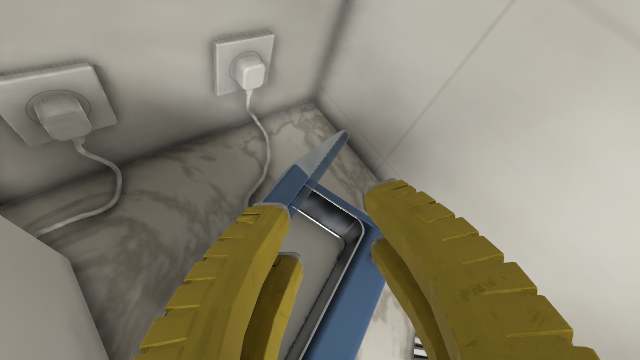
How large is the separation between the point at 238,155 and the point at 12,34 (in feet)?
0.912

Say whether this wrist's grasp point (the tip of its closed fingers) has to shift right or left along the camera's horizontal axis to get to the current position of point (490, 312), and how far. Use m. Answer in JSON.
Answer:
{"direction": "right", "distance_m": 0.033}

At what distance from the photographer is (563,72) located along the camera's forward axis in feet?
0.894

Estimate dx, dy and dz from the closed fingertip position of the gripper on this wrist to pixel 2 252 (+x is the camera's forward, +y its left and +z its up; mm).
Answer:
(61, 232, -24)

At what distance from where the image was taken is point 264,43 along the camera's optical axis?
0.384 m

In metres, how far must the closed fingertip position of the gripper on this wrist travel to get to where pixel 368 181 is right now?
0.386

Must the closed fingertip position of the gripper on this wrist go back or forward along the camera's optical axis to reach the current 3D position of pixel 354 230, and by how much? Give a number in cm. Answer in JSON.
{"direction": "forward", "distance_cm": 22.1}

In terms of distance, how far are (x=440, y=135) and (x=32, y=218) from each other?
530 millimetres

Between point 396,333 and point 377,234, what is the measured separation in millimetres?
157

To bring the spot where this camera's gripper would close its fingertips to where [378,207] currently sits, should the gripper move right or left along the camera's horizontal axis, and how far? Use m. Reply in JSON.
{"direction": "right", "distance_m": 0.018}

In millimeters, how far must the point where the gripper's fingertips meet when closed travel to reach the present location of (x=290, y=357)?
217

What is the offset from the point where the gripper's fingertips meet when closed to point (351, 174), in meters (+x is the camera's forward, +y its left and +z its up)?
(0.374, -0.051, 0.038)

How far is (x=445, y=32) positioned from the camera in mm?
340

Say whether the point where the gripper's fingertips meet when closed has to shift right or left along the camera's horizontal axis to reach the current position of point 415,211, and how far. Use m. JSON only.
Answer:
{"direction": "right", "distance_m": 0.030}

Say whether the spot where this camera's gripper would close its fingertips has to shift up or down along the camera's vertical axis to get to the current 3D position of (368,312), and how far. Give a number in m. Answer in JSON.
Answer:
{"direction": "down", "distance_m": 0.109}

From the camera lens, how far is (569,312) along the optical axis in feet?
1.185

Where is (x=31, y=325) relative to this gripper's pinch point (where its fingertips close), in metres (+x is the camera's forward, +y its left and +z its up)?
(0.050, 0.201, -0.071)

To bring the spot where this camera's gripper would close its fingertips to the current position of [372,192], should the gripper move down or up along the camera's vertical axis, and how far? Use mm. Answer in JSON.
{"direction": "up", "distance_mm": 22}

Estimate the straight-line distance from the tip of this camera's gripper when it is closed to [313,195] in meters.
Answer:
0.218

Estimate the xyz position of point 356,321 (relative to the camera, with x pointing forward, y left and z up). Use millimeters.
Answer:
(289, -37, -142)
